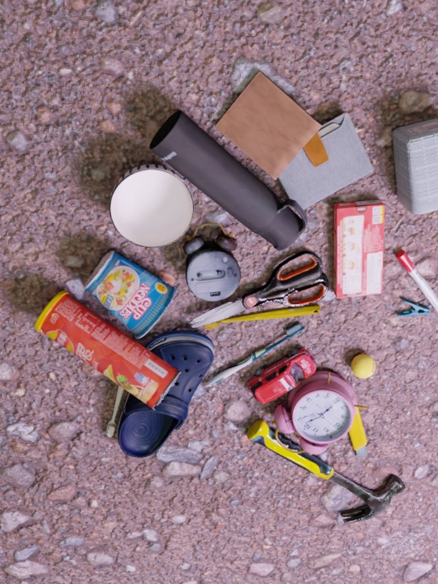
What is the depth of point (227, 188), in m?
1.01
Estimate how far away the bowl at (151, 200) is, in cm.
104.9
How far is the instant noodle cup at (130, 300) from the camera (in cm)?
109.5
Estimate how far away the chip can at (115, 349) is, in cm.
110.0
